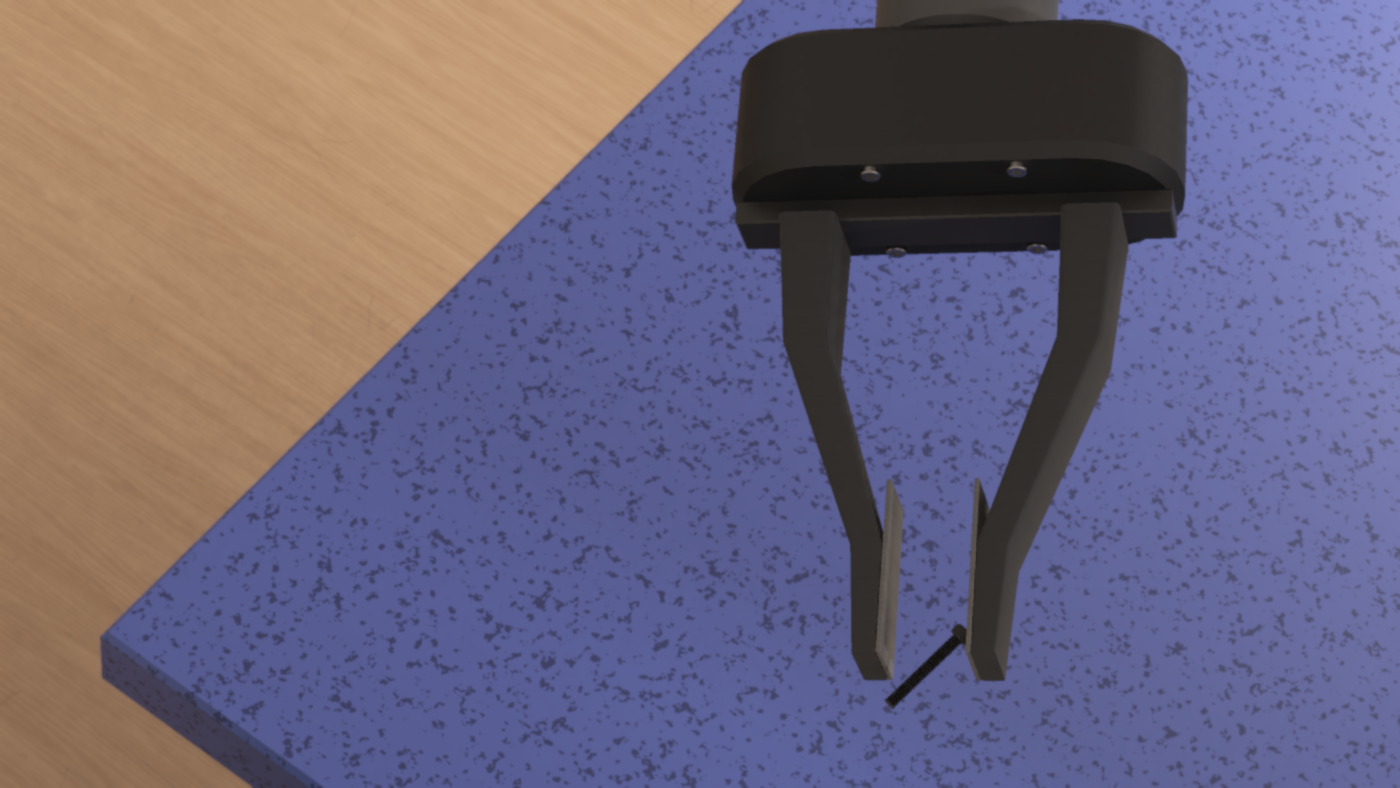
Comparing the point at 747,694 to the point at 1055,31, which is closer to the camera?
the point at 1055,31

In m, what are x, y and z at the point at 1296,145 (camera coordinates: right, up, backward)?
(0.219, 0.091, -1.227)

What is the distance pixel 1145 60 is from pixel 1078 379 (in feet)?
0.258

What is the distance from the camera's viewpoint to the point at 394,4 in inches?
90.29

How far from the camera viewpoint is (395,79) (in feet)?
7.400

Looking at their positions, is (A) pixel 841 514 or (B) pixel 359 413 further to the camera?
(B) pixel 359 413

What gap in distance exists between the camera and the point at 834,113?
77.5 cm

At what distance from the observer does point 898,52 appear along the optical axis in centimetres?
77.8

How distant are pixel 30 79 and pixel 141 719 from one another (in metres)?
0.491

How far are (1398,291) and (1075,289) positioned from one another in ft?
1.527

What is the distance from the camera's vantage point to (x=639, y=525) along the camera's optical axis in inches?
43.16

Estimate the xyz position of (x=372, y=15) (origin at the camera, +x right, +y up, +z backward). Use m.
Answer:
(-0.224, 0.258, -2.285)

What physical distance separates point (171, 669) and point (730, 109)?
11.92 inches

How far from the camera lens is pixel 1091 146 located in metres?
0.758

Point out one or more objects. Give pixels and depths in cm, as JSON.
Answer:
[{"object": "bolt", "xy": [928, 666], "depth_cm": 73.6}]

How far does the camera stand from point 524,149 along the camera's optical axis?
2.235 m

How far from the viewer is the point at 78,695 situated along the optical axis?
195.8 centimetres

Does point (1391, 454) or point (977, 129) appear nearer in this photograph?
point (977, 129)
